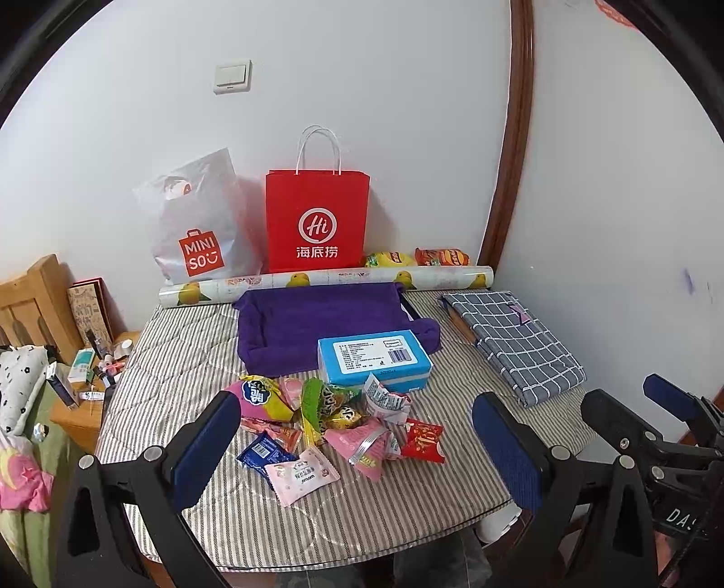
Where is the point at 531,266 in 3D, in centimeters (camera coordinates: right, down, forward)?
(52.4, -14.4, 71.1)

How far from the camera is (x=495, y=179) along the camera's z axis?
0.739 m

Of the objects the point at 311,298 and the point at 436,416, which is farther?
the point at 311,298

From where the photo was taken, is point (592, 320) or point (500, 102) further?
point (500, 102)

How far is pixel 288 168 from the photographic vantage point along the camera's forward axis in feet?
1.957

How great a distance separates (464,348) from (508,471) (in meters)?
0.484

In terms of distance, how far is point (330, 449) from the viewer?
326mm

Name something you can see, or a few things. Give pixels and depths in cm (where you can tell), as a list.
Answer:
- printed roll (326, 282): 61.0 cm
- cluttered wooden nightstand (76, 412)
- red paper bag (316, 222): 58.6 cm
- red packet (423, 441): 31.6 cm
- white plastic bag (198, 225): 48.4 cm
- blue box (375, 359): 39.4 cm

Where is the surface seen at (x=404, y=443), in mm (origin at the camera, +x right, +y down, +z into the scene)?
(64, 173, 341)

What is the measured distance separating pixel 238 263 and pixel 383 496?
1.735ft

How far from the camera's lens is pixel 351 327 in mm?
543

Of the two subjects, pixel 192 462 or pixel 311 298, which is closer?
pixel 192 462

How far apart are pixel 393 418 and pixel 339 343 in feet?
0.444

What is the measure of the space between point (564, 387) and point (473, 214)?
0.604m

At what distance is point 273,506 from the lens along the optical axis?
9.85 inches

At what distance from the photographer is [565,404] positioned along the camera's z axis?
0.400m

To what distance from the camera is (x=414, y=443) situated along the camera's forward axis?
315mm

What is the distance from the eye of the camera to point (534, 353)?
1.618 ft
